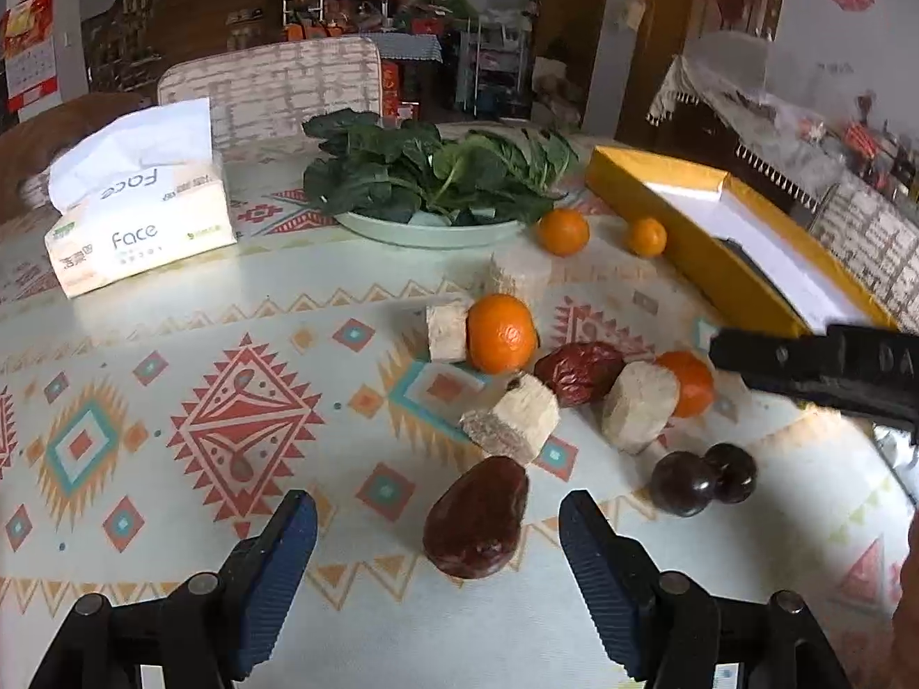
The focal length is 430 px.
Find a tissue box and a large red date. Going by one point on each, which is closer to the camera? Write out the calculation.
Tissue box: at (163, 214), depth ~ 21.8 cm
Large red date: at (580, 371), depth ~ 17.4 cm
Compare the depths: 17.4 < 21.8
Answer: large red date
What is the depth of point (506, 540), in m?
0.122
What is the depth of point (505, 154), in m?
0.261
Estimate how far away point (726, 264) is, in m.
0.236
